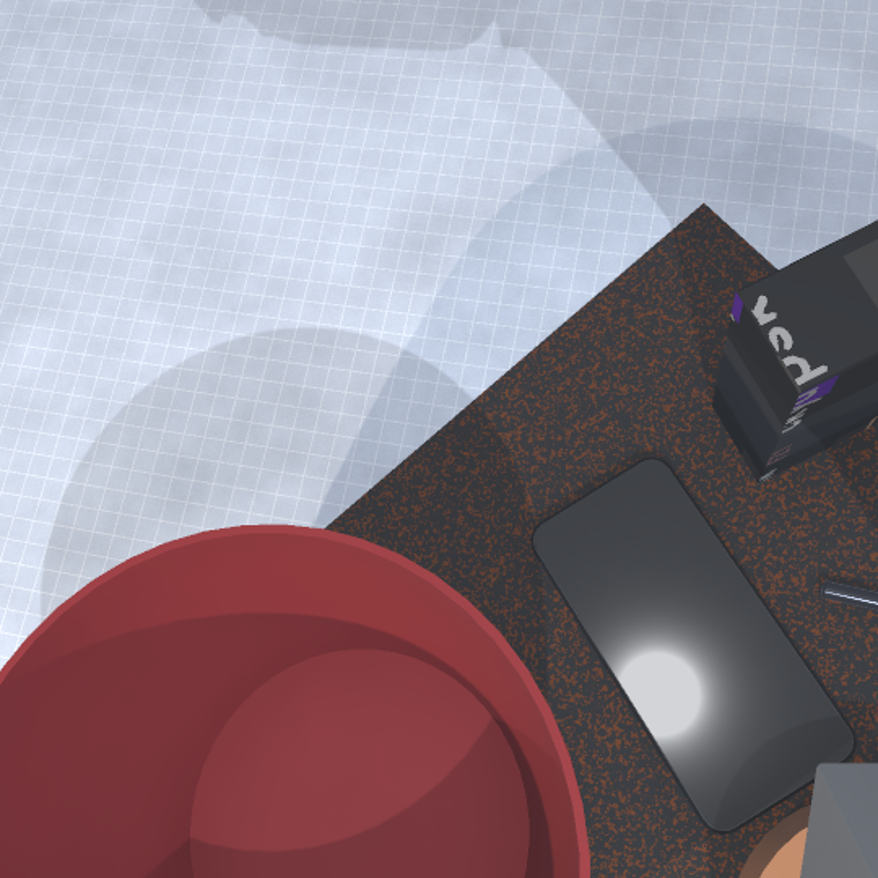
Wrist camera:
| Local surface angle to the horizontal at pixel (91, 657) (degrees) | 81 |
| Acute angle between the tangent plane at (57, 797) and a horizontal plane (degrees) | 78 |
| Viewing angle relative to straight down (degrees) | 19 |
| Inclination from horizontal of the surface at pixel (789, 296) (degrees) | 0 |
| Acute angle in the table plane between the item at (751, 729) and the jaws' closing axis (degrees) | 59 |
